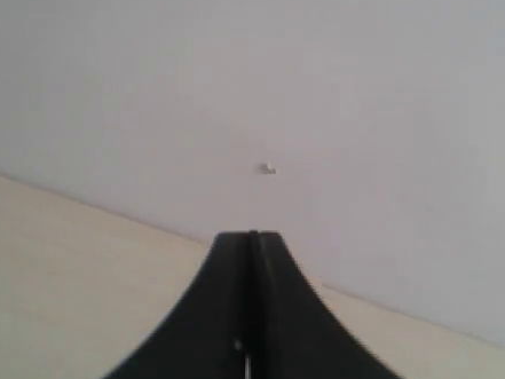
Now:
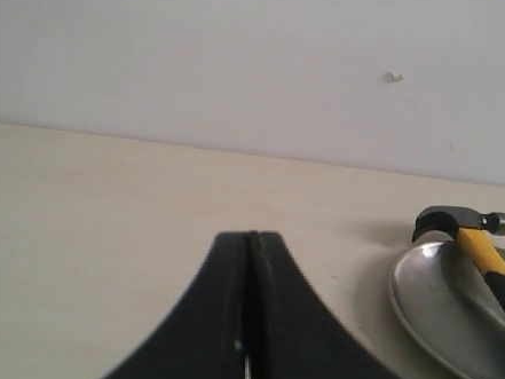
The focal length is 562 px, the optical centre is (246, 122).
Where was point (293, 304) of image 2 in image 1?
on the gripper
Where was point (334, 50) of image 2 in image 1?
[219, 133]
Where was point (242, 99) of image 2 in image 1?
[119, 157]
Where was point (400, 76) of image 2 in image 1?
[273, 169]
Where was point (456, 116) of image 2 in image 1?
[314, 217]
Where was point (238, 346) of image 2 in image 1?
on the gripper
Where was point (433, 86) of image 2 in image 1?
[300, 186]
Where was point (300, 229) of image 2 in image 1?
[144, 306]
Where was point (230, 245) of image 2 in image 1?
on the gripper
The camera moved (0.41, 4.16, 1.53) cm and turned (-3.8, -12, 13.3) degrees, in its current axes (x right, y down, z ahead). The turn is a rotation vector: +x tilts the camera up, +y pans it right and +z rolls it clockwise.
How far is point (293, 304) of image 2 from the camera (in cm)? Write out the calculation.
Same point in image 1: it moves with the camera, so can't triangulate
Depth: about 8.7 cm
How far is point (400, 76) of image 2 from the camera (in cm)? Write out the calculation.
Same point in image 1: (273, 169)
Lens distortion: small
Corrected for the turn = (273, 169) rotated by (3.8, 12, -13.3) degrees = (399, 111)
Shift in y = 111 - 76 = 35 px
Pixels from centre = 111 - 122 = -11 px
Depth = (focal length * move down - pixels from centre * move ahead) / shift = (562 * 4.16 - (-11) * 1.53) / 35 = (2337.92 - (-16.83)) / 35 = 2354.75 / 35 = 67.3 cm
